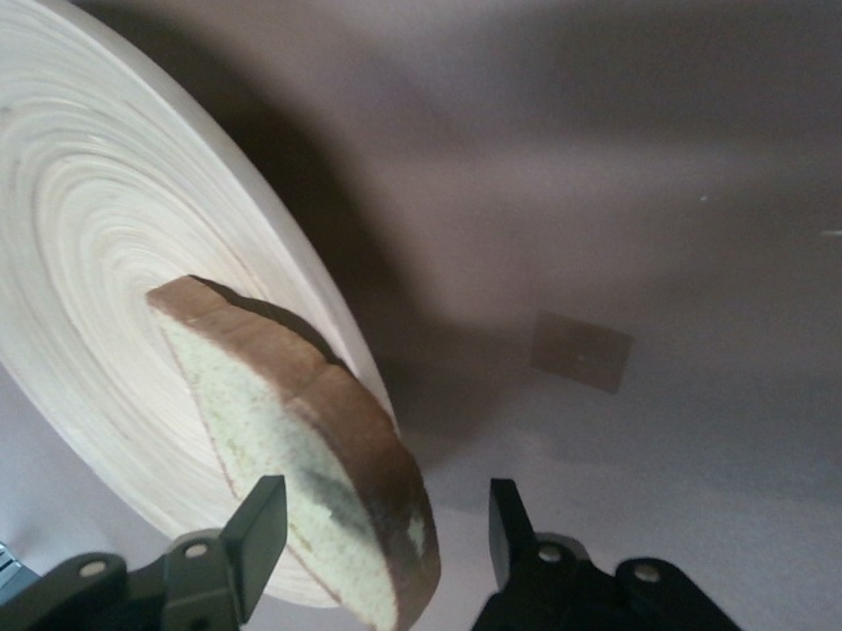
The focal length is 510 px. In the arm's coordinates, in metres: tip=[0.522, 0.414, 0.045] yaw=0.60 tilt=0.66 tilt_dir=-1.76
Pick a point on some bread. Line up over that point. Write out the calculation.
Bread: pixel (287, 413)
Going straight down, the gripper lands at: (390, 502)
Offset right in the picture: about -0.029 m
Offset up in the picture: about 0.034 m
Picture right, in the arm's axes = (cos(yaw), sin(yaw)) = (cos(0.60), sin(0.60)) = (0.825, 0.565)
Picture up, in the arm's axes = (-sin(yaw), cos(yaw)) = (-0.565, 0.825)
Move = offset right * picture right + offset up * picture up = -0.029 * (0.825, 0.565) + 0.034 * (-0.565, 0.825) = (-0.043, 0.012) m
Goal = tip + move = (0.522, 0.414) + (-0.043, 0.012) = (0.479, 0.426) m
Distance to move = sqrt((-0.043)^2 + 0.012^2) = 0.045 m
Lined up to begin with (within 0.02 m)? 0.045 >= 0.02, so no
